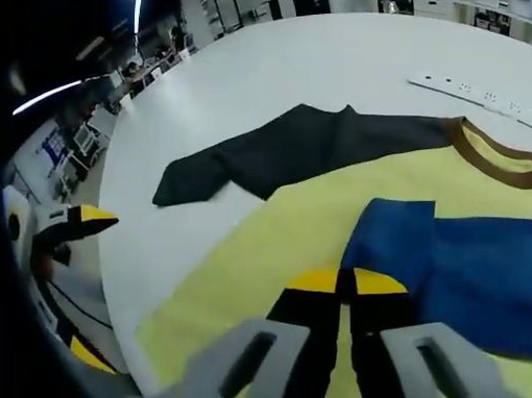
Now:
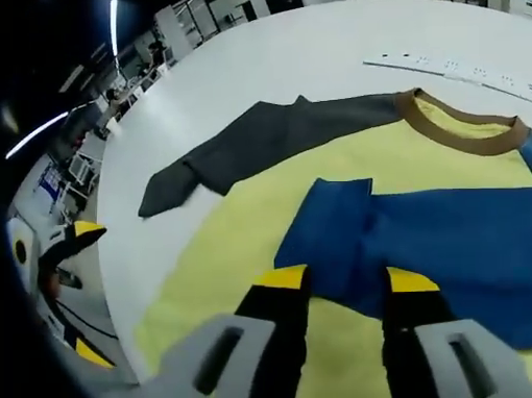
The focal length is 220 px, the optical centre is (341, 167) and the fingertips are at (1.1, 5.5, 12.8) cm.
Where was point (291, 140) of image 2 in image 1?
[339, 150]
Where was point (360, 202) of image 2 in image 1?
[426, 223]
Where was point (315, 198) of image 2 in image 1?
[376, 214]
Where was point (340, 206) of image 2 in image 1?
[406, 225]
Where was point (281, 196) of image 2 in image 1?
[332, 206]
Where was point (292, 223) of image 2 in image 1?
[350, 236]
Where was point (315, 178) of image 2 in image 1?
[372, 195]
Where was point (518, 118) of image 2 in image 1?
out of view
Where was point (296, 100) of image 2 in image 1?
[344, 109]
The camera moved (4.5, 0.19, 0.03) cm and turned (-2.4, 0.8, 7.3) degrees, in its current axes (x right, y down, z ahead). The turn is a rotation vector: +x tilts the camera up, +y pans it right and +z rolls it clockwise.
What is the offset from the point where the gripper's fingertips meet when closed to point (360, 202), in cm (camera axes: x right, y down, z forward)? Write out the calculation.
Match in image 1: (426, 223)
Lens distortion: too large to triangulate
Estimated depth ≈ 15.1 cm
Right of the camera = (x - centre x) * depth / focal length = (360 - 341) * 15.1 / 220 = 1.3 cm
Down from the camera = (y - centre y) * depth / focal length = (202 - 167) * 15.1 / 220 = 2.4 cm
From the fingertips = (right, down, depth) - fingertips = (1.3, 2.4, 15.1) - (1.1, 5.5, 12.8) = (0.2, -3.1, 2.3) cm
Between the fingers? no
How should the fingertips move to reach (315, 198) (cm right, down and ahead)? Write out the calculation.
Match in image 1: (376, 214)
Lens distortion: small
With the camera's turn undone = (376, 214) rotated by (2.4, -0.8, -7.3) degrees = (378, 200)
Shift in x = 378 - 315 = 63 px
Pixels from centre = 378 - 341 = 37 px
Depth = (focal length * move right - pixels from centre * move ahead) / shift = (220 * 4.5 - 37 * 0.03) / 63 = (990 - 1.11) / 63 = 988.89 / 63 = 15.7 cm
Right of the camera = (x - centre x) * depth / focal length = (315 - 341) * 15.7 / 220 = -1.9 cm
Down from the camera = (y - centre y) * depth / focal length = (198 - 167) * 15.7 / 220 = 2.2 cm
From the fingertips = (right, down, depth) - fingertips = (-1.9, 2.2, 15.7) - (1.1, 5.5, 12.8) = (-3.0, -3.3, 2.9) cm
Between the fingers? no
